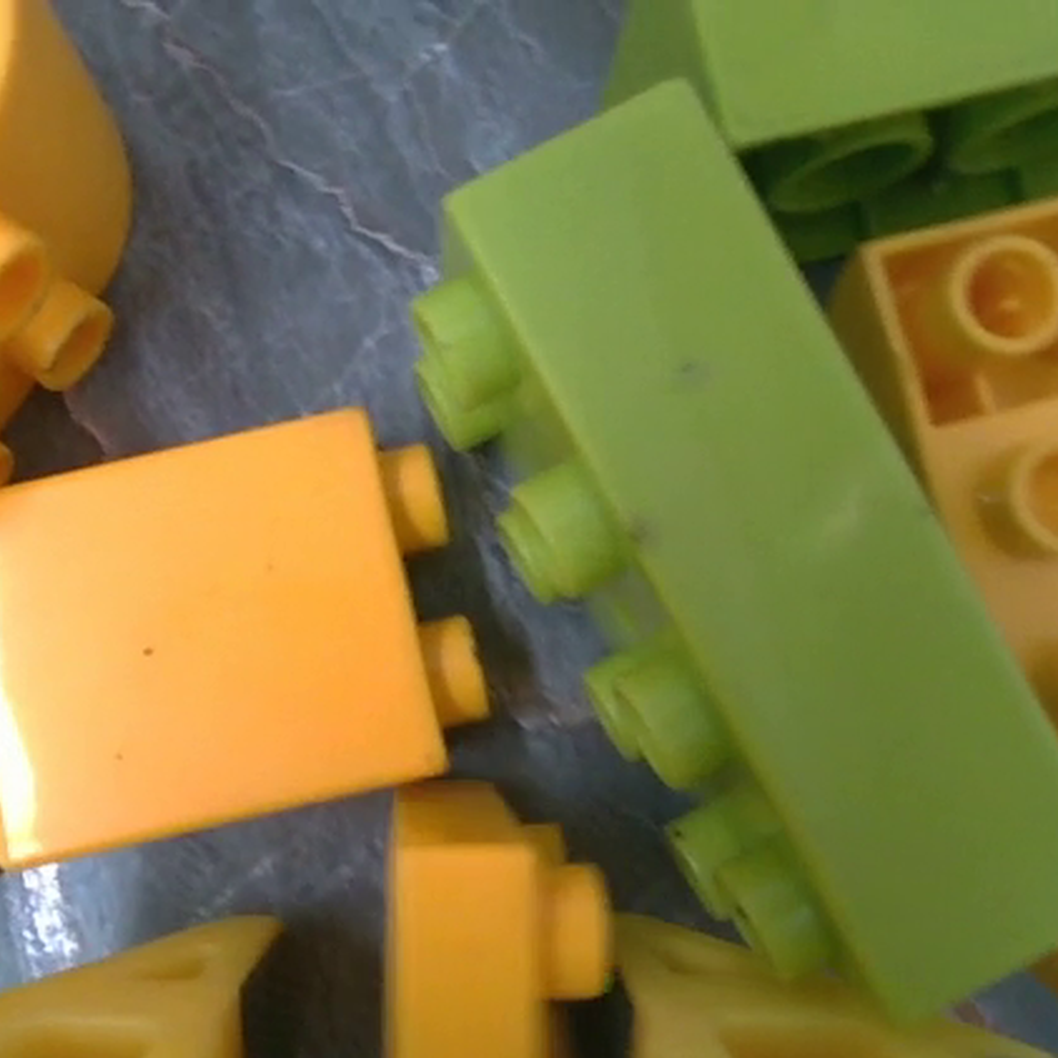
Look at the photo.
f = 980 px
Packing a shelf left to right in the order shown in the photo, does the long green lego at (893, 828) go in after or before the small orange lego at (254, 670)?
After

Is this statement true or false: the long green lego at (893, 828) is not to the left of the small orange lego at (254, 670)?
True

